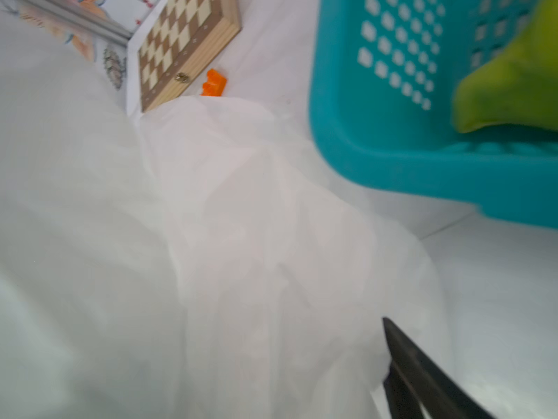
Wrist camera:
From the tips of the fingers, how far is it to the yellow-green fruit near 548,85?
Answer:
About 14cm.
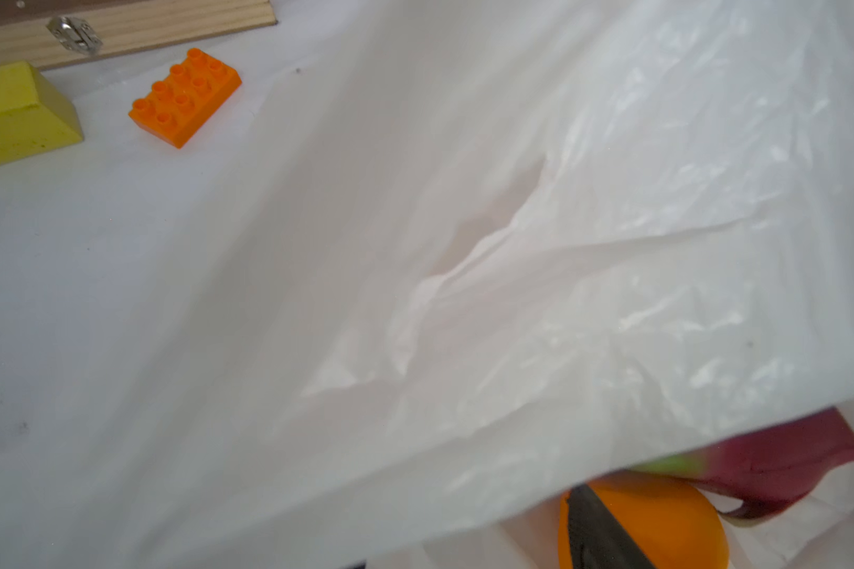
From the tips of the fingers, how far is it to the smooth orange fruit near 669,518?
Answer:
About 10cm.
